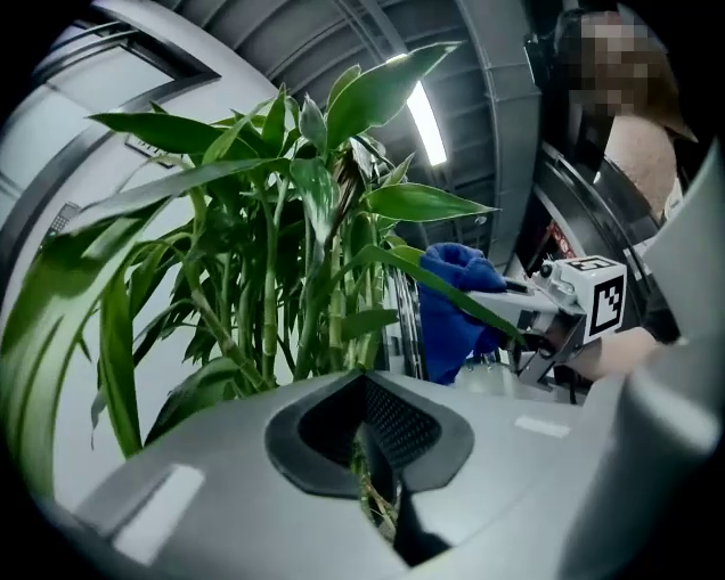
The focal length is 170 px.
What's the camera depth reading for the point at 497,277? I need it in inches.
The camera is 5.5in from the point at 497,277.
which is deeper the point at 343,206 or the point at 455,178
My answer is the point at 455,178.
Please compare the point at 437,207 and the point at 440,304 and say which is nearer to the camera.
Closer: the point at 440,304
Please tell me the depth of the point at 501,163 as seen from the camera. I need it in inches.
54.7in.
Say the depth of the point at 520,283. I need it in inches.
6.7in, roughly.
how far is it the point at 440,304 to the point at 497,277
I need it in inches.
The distance is about 2.5in.
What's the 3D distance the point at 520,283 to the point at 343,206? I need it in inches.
The distance is about 9.2in.
